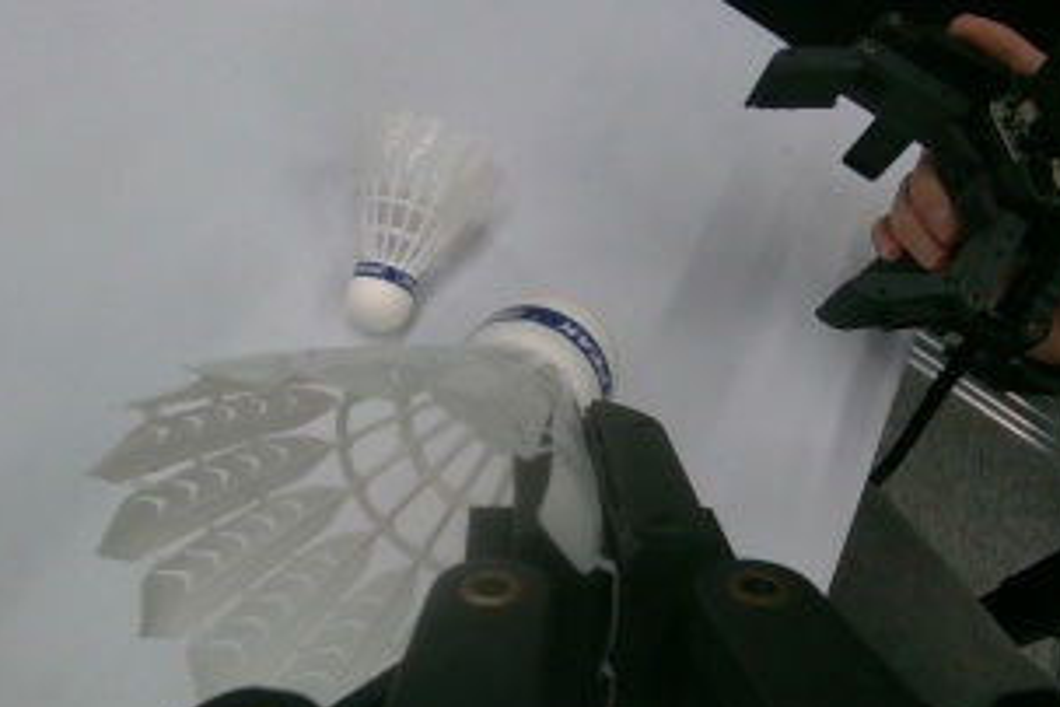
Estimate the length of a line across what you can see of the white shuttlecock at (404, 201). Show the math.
True size ~ 7.1 cm
Edges: (350, 285), (451, 130)
Apparent size = sqrt((451 - 350)**2 + (285 - 130)**2) = 185 px
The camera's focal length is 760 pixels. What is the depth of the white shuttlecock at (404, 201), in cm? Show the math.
Distance from the camera = focal length * true size / apparent size = 760 * 7.1 / 185 = 29.2 cm
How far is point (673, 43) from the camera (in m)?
0.43
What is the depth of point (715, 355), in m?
0.35
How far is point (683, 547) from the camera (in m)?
0.08
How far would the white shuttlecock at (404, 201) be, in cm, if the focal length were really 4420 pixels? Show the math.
Distance from the camera = focal length * true size / apparent size = 4420 * 7.1 / 185 = 169.6 cm
